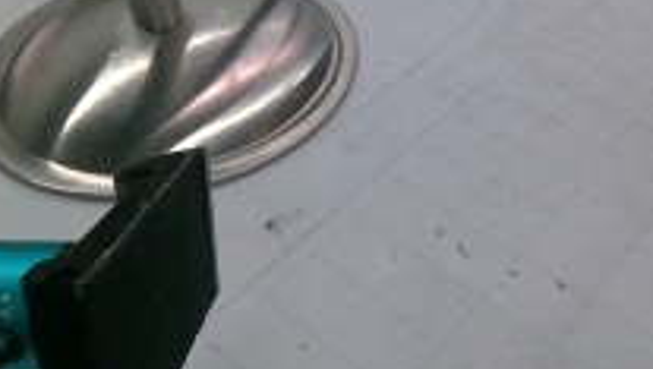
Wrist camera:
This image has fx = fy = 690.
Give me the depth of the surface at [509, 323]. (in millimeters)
The surface at [509, 323] lies at roughly 189 millimeters from the camera.
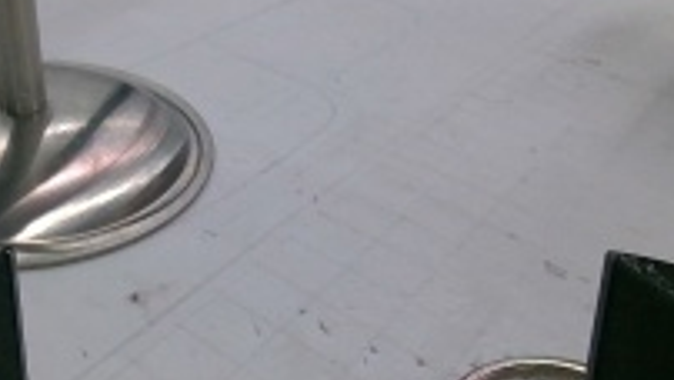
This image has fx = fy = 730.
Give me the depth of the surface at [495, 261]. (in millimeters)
The surface at [495, 261] lies at roughly 268 millimeters from the camera.
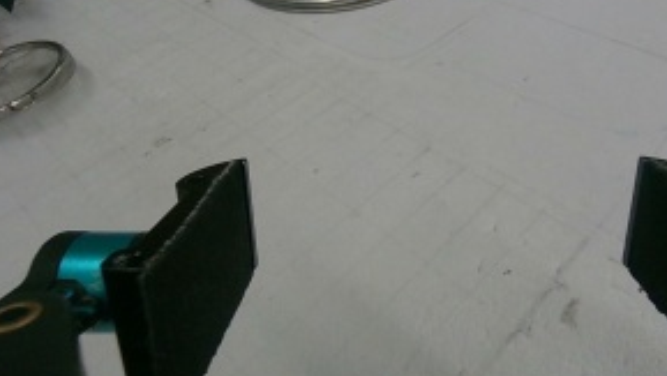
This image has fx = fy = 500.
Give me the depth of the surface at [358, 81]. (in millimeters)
The surface at [358, 81] lies at roughly 266 millimeters from the camera.
